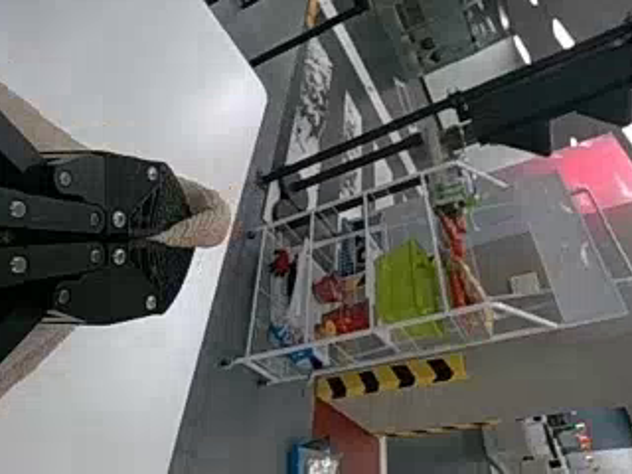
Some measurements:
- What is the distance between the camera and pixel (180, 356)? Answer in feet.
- Around 1.7 feet.
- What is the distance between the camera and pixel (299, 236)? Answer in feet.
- Around 8.1 feet.
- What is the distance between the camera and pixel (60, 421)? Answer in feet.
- Around 1.3 feet.
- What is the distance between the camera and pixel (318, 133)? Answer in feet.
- Around 11.7 feet.
